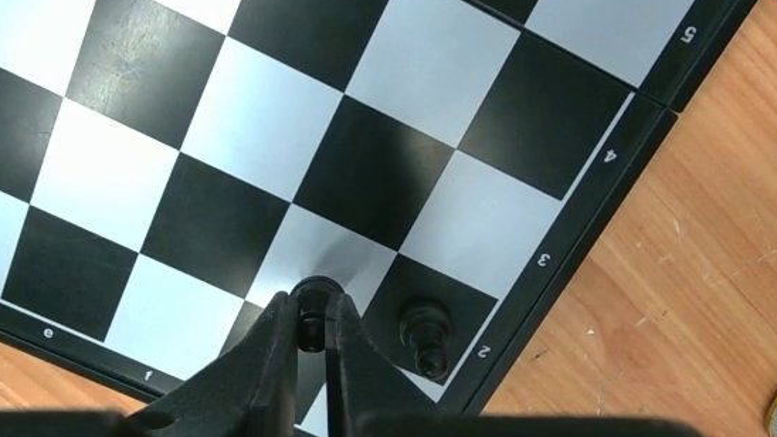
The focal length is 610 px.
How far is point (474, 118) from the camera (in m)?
0.152
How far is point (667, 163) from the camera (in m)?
0.171
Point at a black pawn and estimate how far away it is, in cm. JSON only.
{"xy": [426, 322], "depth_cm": 16.3}
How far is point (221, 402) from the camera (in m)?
0.082
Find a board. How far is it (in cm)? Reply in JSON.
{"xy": [99, 121], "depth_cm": 15.5}
